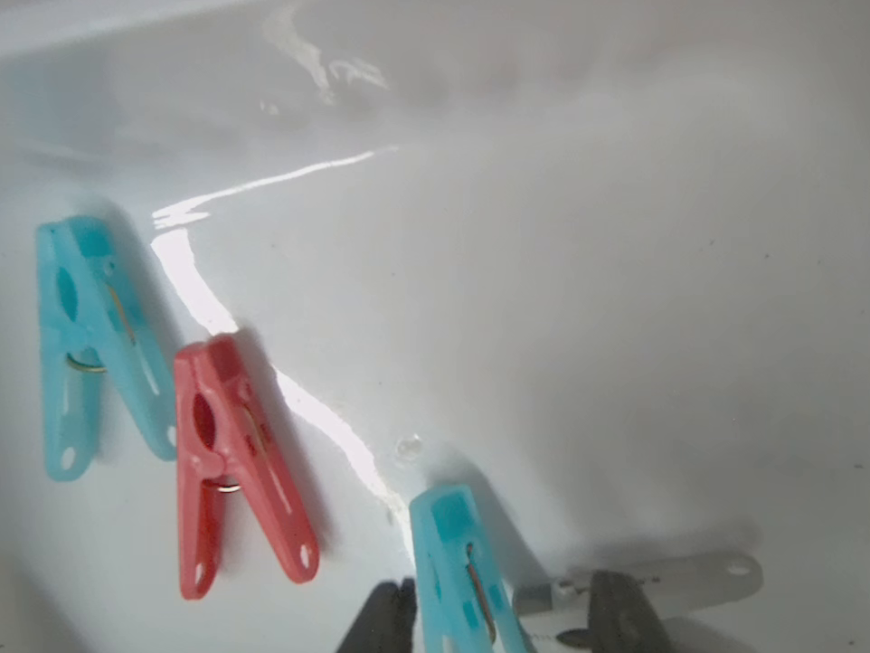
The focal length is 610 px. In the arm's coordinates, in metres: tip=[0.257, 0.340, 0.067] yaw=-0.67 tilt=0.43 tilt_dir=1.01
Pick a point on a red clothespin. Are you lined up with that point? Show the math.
Red clothespin: at (230, 449)
Spot straight below the gripper: (479, 469)
Gap right in the picture ~ -0.056 m
Gap up in the picture ~ 0.007 m
Picture right, in the arm's axes = (cos(yaw), sin(yaw)) = (cos(-0.67), sin(-0.67)) = (0.784, -0.621)
Picture up, in the arm's axes = (-sin(yaw), cos(yaw)) = (0.621, 0.784)
Move = gap right * picture right + gap up * picture up = -0.056 * (0.784, -0.621) + 0.007 * (0.621, 0.784) = (-0.040, 0.040) m
New position = tip + move = (0.257, 0.340) + (-0.040, 0.040) = (0.217, 0.380) m
Distance to move = sqrt((-0.040)**2 + 0.040**2) = 0.057 m
Lined up (within 0.02 m)? 0.057 >= 0.02, so no
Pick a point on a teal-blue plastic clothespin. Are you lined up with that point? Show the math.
Teal-blue plastic clothespin: at (97, 336)
Spot straight below the gripper: (479, 469)
Gap right in the picture ~ -0.086 m
Gap up in the picture ~ 0.030 m
Picture right, in the arm's axes = (cos(yaw), sin(yaw)) = (cos(-0.67), sin(-0.67)) = (0.784, -0.621)
Picture up, in the arm's axes = (-sin(yaw), cos(yaw)) = (0.621, 0.784)
Move = gap right * picture right + gap up * picture up = -0.086 * (0.784, -0.621) + 0.030 * (0.621, 0.784) = (-0.049, 0.077) m
New position = tip + move = (0.257, 0.340) + (-0.049, 0.077) = (0.208, 0.417) m
Distance to move = sqrt((-0.049)**2 + 0.077**2) = 0.091 m
Lined up (within 0.02 m)? 0.091 >= 0.02, so no
